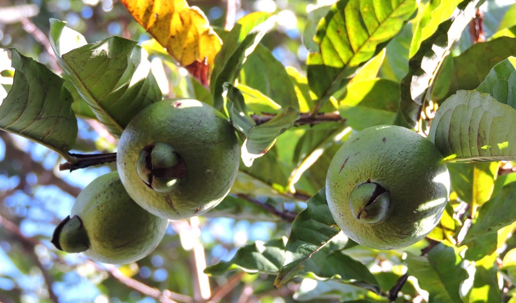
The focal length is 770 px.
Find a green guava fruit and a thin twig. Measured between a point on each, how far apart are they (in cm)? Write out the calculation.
Green guava fruit: at (387, 187), depth ≈ 33.9 cm
Thin twig: at (303, 118), depth ≈ 46.8 cm
Offset across the image ≈ 4.7 cm
Depth offset = 46.8 − 33.9 = 12.9 cm
Distance = √(offset across the image² + depth offset²) = √(4.7² + 12.9²) = 13.7 cm
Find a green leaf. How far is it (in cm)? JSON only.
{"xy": [109, 77], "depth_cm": 38.7}
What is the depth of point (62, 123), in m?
0.408
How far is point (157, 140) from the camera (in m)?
0.371
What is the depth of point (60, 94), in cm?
40.1
